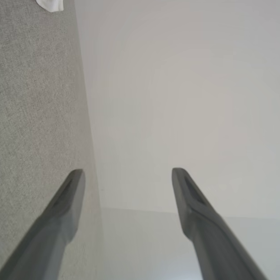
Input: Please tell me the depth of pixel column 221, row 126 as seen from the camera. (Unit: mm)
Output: Somewhere near 619 millimeters.
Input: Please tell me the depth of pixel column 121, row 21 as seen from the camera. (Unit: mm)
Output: Somewhere near 506 millimeters.
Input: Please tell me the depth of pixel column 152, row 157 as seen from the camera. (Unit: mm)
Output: Somewhere near 711 millimeters.
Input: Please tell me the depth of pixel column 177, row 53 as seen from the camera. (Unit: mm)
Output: Somewhere near 531 millimeters.
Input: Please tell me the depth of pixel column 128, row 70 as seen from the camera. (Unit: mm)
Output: Somewhere near 568 millimeters.
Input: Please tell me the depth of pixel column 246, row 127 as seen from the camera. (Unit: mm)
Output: Somewhere near 610 millimeters.
